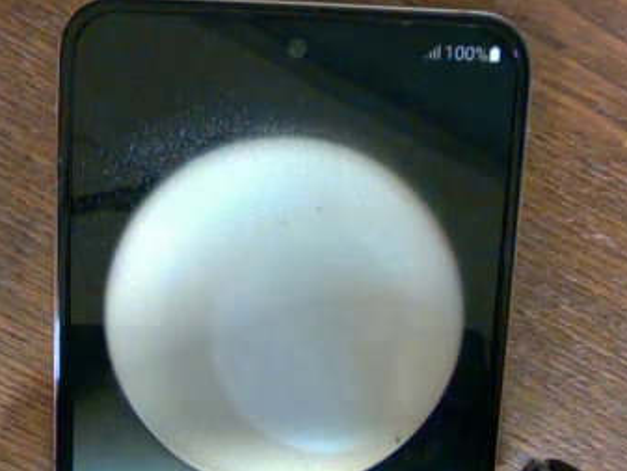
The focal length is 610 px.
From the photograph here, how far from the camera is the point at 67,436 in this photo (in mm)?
99

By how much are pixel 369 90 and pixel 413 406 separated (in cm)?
5.4

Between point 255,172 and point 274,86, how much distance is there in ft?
0.047

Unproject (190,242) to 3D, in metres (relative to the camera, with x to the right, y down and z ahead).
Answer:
(-0.021, 0.001, 0.099)

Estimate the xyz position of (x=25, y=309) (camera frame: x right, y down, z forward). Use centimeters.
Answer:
(-5.1, 1.3, 10.3)

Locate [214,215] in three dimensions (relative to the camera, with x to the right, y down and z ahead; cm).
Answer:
(-1.6, -0.3, 9.9)

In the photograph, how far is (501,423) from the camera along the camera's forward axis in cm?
11.3

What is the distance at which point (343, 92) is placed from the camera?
101 millimetres

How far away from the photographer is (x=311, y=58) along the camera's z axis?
10.1cm

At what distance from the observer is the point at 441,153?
0.104 metres

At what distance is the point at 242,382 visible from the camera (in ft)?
0.330

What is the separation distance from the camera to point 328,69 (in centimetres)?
10.1

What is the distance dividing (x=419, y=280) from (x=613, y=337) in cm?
4.0

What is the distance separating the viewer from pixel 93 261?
9.9 centimetres

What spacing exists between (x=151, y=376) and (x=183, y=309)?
0.042 ft

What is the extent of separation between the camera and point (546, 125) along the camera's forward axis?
11.3 cm

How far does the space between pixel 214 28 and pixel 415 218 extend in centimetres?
4.5

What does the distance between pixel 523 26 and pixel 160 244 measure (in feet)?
0.242
